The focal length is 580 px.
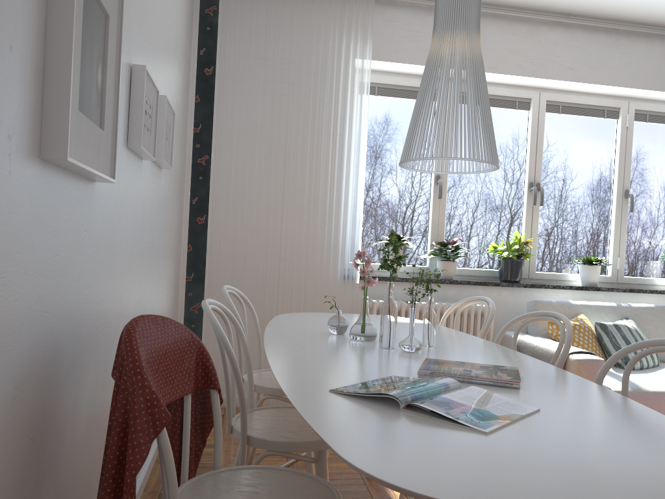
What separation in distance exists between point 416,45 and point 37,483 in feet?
12.1

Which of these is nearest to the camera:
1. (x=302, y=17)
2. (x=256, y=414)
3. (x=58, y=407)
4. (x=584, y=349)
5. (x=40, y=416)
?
(x=40, y=416)

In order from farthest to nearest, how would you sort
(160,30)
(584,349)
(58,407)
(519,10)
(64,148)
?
(519,10), (584,349), (160,30), (58,407), (64,148)

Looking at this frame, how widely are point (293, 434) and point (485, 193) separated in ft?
10.2

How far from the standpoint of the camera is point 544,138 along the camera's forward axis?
4.52m

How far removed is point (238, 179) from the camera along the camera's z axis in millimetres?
3858

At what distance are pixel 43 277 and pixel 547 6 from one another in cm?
404

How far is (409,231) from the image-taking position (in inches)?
172

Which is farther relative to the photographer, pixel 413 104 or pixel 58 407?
pixel 413 104

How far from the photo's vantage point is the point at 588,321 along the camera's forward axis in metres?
3.82

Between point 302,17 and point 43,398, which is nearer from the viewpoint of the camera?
point 43,398

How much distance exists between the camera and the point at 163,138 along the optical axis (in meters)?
2.41

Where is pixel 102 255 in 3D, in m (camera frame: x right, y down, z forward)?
(-0.66, -0.01, 1.64)

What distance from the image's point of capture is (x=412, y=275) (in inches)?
172

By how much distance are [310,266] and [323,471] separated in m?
2.21

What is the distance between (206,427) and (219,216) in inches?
94.8

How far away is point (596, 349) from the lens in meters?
3.63

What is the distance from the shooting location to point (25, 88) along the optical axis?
1016 millimetres

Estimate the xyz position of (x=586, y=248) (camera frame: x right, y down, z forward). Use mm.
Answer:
(2027, -88, 4604)

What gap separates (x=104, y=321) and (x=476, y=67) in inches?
51.5

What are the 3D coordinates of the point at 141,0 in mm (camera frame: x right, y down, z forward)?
(-668, -904, 2010)

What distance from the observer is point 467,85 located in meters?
1.60
